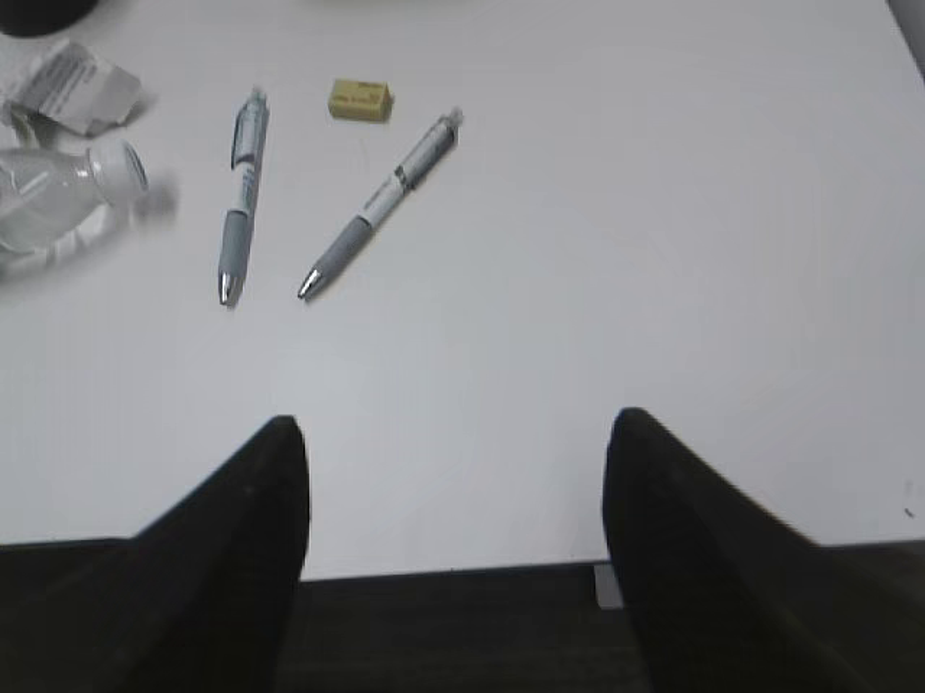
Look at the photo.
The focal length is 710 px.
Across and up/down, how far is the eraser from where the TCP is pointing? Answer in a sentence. The alignment correction needed for the eraser in the gripper's frame is 5.4 cm to the left and 1.8 cm up.
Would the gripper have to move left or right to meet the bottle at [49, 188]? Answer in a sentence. The side of the gripper that the bottle at [49, 188] is on is the left.
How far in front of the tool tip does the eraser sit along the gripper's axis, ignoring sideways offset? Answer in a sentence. Measured along the approach axis, the fingertips are short of the eraser by 33.0 cm.
